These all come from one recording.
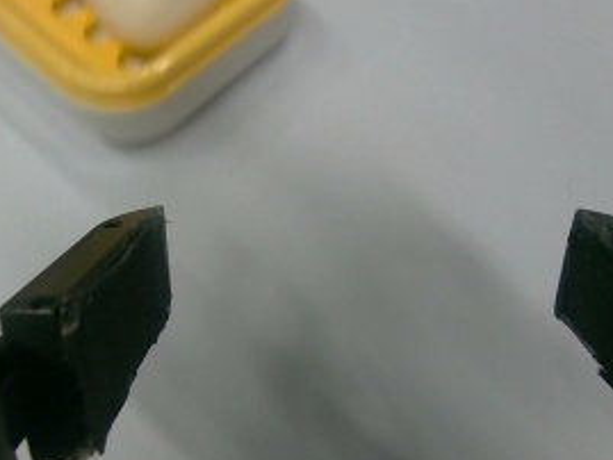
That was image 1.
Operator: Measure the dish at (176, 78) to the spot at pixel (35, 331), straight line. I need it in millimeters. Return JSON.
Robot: {"estimate_mm": 103}
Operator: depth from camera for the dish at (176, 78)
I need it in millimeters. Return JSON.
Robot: {"estimate_mm": 148}
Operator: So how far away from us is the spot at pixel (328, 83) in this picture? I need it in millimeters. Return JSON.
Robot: {"estimate_mm": 198}
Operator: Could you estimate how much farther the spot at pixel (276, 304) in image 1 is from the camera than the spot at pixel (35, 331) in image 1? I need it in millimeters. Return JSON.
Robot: {"estimate_mm": 99}
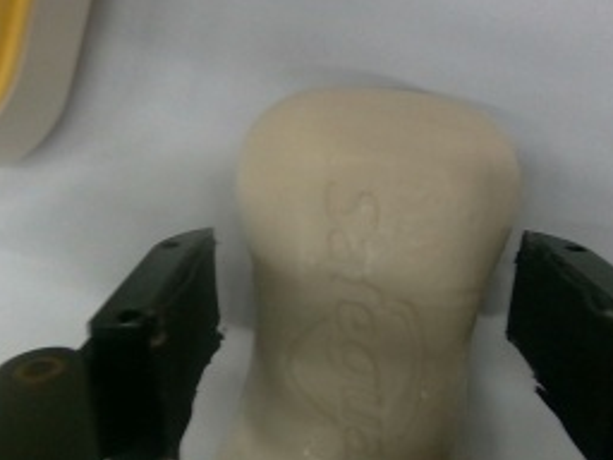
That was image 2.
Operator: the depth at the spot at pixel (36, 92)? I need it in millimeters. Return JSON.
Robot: {"estimate_mm": 95}
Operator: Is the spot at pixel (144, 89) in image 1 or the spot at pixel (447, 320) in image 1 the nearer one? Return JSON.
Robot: {"estimate": "spot at pixel (144, 89) in image 1"}
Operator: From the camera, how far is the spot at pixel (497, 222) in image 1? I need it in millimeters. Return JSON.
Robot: {"estimate_mm": 186}
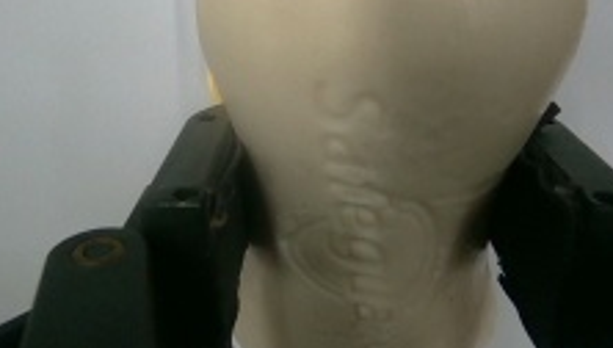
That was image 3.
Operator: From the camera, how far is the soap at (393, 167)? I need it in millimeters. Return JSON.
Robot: {"estimate_mm": 68}
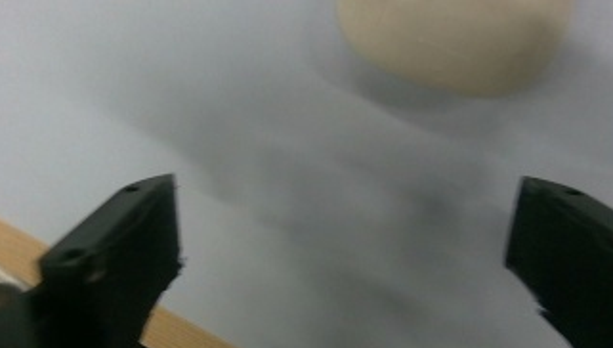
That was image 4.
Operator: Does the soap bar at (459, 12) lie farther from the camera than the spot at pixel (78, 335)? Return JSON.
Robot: {"estimate": true}
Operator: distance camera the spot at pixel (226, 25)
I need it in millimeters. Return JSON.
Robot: {"estimate_mm": 120}
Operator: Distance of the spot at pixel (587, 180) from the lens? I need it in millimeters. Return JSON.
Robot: {"estimate_mm": 119}
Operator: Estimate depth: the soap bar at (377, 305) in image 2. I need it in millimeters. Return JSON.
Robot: {"estimate_mm": 71}
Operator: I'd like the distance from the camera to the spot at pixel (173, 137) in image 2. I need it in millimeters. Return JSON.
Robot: {"estimate_mm": 117}
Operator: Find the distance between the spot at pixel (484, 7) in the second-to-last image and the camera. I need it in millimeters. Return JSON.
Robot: {"estimate_mm": 58}
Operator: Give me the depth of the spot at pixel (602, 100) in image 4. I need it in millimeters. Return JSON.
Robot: {"estimate_mm": 115}
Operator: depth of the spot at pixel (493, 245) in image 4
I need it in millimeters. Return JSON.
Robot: {"estimate_mm": 125}
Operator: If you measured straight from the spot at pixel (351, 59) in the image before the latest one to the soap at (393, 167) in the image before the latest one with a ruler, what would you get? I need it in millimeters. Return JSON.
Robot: {"estimate_mm": 15}
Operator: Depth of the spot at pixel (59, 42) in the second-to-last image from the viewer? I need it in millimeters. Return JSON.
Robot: {"estimate_mm": 232}
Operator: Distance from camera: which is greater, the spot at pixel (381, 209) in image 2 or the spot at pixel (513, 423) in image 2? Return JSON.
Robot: {"estimate": "spot at pixel (513, 423) in image 2"}
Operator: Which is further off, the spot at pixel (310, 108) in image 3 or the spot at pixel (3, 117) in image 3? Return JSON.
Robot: {"estimate": "spot at pixel (3, 117) in image 3"}
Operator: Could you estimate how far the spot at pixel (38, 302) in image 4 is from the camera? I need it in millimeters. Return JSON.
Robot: {"estimate_mm": 61}
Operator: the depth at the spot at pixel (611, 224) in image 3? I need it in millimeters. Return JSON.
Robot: {"estimate_mm": 71}
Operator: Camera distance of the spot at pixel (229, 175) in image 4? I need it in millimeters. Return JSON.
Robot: {"estimate_mm": 129}
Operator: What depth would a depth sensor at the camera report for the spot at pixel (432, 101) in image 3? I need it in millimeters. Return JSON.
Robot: {"estimate_mm": 63}
